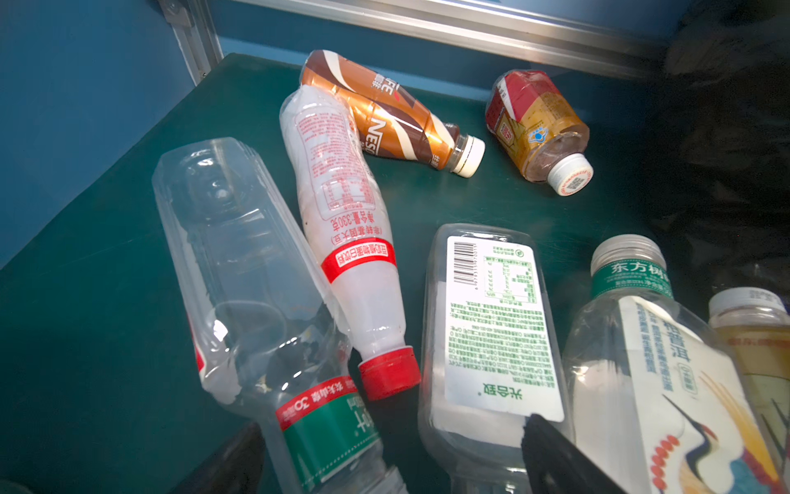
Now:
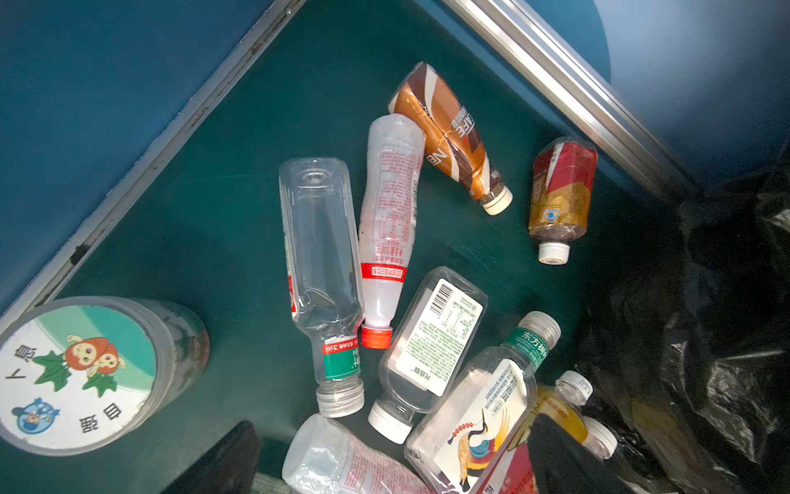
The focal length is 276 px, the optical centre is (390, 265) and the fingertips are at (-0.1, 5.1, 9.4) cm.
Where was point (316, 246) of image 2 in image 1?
[226, 251]
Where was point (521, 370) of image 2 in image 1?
[660, 307]
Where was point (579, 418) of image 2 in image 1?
out of view
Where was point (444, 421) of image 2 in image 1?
[610, 464]
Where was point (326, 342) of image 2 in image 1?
[283, 400]
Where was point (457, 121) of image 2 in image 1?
[379, 82]
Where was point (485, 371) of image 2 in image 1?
[606, 343]
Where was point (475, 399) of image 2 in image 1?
[634, 384]
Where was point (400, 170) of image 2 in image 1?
[328, 130]
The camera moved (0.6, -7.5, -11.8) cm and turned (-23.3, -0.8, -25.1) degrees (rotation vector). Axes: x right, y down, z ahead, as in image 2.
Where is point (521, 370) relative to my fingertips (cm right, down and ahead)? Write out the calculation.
Same point in image 1: (660, 307)
Lens distortion: small
Without the rotation = (660, 307) rotated by (23.3, 0.8, 25.1) degrees = (633, 305)
Shift in x = 633 − 521 = 112 px
Pixels from centre = 633 − 390 = 243 px
Depth = (focal length × move right − pixels from centre × move ahead) ÷ shift = (276 × 0.6 − 243 × (-11.8)) ÷ 112 = (165.6 − (-2867.4)) ÷ 112 = 3033 ÷ 112 = 27.1 cm
Right of the camera ≈ 12.9 cm
Down from the camera ≈ 9.6 cm
From the fingertips = (right, down, depth) − fingertips = (12.9, 9.6, 27.1) − (-0.1, 5.1, 9.4) = (13.0, 4.5, 17.7) cm
Would the fingertips close on that exact spot? no
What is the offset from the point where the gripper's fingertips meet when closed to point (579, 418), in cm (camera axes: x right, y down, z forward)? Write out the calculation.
Same point in image 1: out of view, so can't triangulate
Estimated depth ≈ 26.7 cm
Right of the camera ≈ 18.3 cm
Down from the camera ≈ 13.8 cm
From the fingertips = (right, down, depth) − fingertips = (18.3, 13.8, 26.7) − (-0.1, 5.1, 9.4) = (18.4, 8.7, 17.3) cm
Would the fingertips close on that exact spot? no
